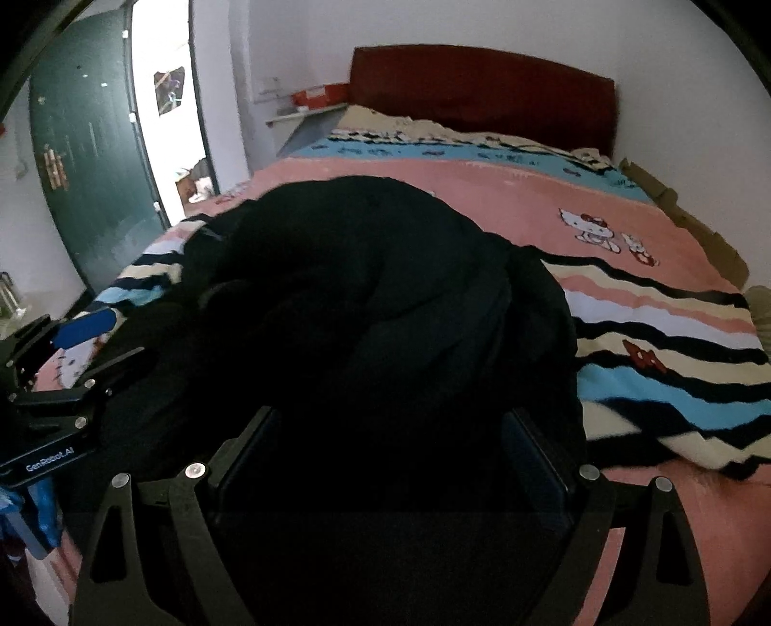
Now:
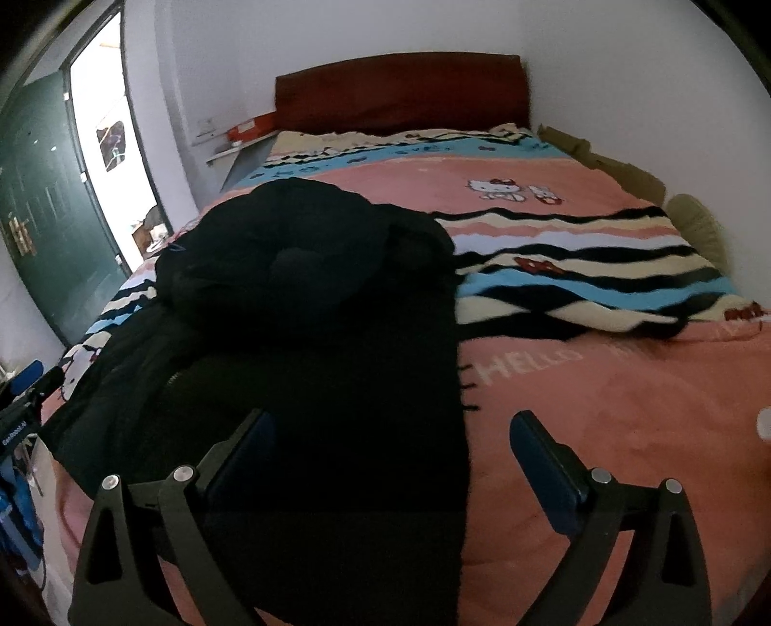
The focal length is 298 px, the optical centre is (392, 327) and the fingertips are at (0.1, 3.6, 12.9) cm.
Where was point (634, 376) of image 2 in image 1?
[704, 520]
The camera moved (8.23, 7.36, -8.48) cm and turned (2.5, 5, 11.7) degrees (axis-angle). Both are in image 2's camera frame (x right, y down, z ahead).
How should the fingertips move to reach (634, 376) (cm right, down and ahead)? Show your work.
Same point in image 1: (704, 520)
Lens distortion: too large to triangulate
Estimated depth ≈ 19.8 cm
Right of the camera ≈ 21.7 cm
Down from the camera ≈ 4.4 cm
Offset = (right, down, depth) − fingertips = (21.7, 4.4, 19.8) − (0.1, 3.6, 12.9) = (21.6, 0.8, 6.9) cm
Is that point where the fingertips would close? no
